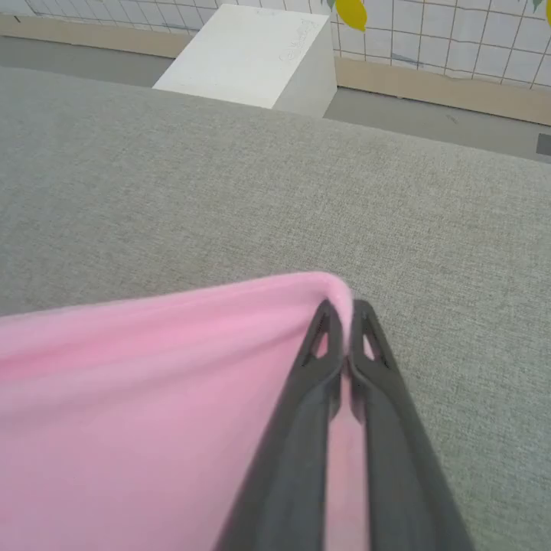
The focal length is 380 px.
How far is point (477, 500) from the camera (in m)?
0.13
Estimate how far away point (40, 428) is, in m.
0.13
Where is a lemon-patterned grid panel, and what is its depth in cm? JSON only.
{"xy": [492, 34], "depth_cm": 56.2}
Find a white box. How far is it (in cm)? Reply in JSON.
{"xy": [253, 57], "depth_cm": 61.5}
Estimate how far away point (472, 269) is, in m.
0.17
